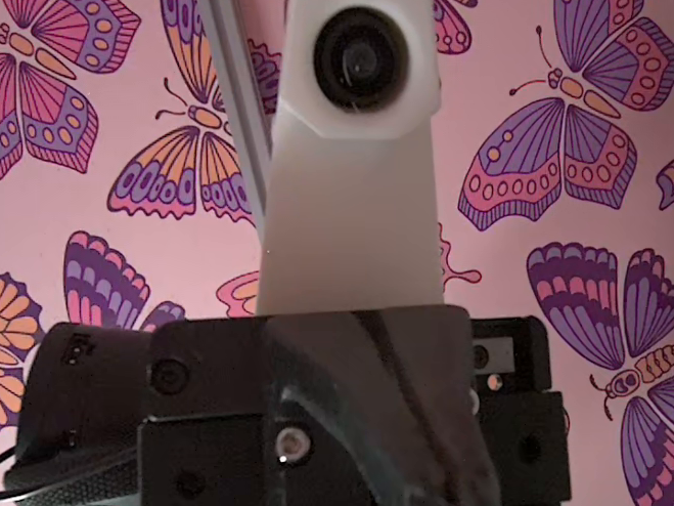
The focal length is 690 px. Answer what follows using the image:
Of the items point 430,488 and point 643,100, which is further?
point 643,100

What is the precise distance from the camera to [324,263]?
0.547 feet

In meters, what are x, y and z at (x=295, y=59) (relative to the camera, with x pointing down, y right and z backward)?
(-0.040, -0.008, -0.160)

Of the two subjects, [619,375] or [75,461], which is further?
[619,375]

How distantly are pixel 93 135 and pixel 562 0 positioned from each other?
468 mm

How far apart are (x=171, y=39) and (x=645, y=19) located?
0.451 metres

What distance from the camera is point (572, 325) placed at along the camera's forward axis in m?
0.688

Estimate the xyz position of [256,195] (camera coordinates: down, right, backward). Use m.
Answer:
(-0.050, -0.071, -0.684)

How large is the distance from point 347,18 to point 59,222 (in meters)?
0.649

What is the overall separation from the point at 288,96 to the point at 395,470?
0.093 meters

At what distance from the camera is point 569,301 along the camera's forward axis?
2.247 ft

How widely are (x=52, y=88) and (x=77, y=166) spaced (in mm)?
70

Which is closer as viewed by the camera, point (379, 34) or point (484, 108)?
point (379, 34)

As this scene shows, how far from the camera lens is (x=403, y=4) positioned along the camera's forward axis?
0.517ft

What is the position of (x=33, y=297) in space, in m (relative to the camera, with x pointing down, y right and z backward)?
(0.045, -0.303, -0.768)

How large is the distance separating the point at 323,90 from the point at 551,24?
552mm

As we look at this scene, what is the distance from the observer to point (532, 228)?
0.678 m

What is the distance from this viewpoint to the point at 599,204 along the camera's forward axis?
2.181 feet

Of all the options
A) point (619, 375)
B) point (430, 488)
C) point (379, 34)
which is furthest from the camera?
point (619, 375)

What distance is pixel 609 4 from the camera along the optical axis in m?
0.634

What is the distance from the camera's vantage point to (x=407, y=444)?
9.9 cm

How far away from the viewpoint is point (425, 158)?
0.164m

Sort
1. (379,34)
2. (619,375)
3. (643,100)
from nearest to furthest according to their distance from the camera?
(379,34)
(643,100)
(619,375)
